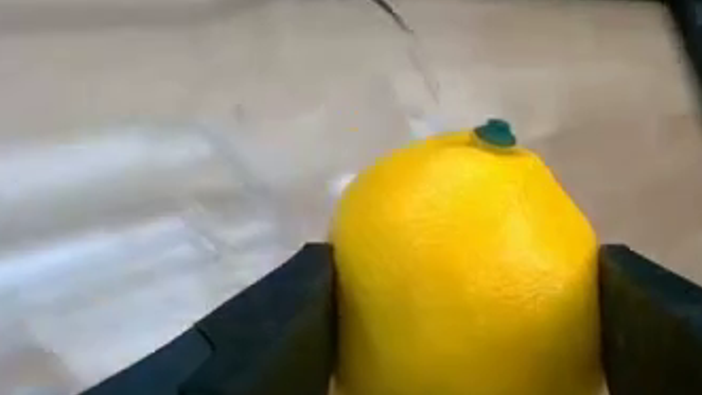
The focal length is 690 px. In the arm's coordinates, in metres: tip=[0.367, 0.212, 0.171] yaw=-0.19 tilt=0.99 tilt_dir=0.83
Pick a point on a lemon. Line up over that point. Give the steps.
Lemon: pixel (465, 387)
Going straight down, the gripper lands at: (462, 284)
Error right in the picture ≈ -0.008 m
Error up in the picture ≈ -0.017 m
Picture right, in the arm's axes = (cos(yaw), sin(yaw)) = (cos(-0.19), sin(-0.19)) = (0.982, -0.189)
Picture up, in the arm's axes = (-sin(yaw), cos(yaw)) = (0.189, 0.982)
Move = error right × picture right + error up × picture up = -0.008 × (0.982, -0.189) + (-0.017) × (0.189, 0.982) = (-0.011, -0.015) m
Goal = tip + move = (0.367, 0.212) + (-0.011, -0.015) = (0.356, 0.197) m
Length of the move = √((-0.011)² + (-0.015)²) = 0.019 m
Lined up already (within 0.02 m)? 0.019 < 0.02, so yes
